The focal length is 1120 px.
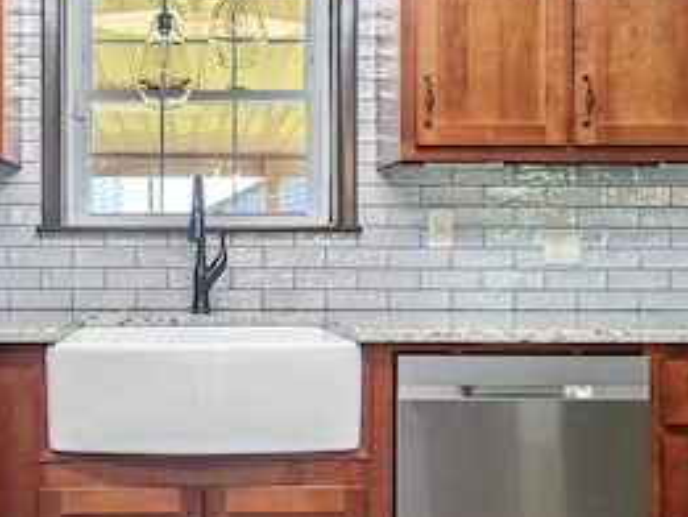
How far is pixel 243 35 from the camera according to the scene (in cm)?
334

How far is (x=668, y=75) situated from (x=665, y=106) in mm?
82

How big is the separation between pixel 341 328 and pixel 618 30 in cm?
106

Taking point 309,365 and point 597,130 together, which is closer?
point 309,365

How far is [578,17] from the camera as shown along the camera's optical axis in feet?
9.89

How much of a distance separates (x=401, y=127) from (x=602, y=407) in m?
0.86

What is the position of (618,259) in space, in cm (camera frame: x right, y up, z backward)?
(79, 0, -343)

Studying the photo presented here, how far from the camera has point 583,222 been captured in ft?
11.2

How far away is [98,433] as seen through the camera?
252 centimetres

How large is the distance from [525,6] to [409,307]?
0.90 meters

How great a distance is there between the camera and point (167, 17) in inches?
128

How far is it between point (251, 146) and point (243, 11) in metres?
0.40

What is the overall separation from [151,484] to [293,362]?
1.44 feet

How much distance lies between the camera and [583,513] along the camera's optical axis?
2717 mm

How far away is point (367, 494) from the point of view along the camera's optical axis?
2.65 metres

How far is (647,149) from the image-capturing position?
308 cm

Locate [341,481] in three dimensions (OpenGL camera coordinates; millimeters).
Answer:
(-10, -522, -2647)

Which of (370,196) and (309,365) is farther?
(370,196)

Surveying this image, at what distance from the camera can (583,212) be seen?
11.2ft

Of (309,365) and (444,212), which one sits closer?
(309,365)

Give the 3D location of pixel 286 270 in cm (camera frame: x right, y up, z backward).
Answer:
(-17, -3, -326)
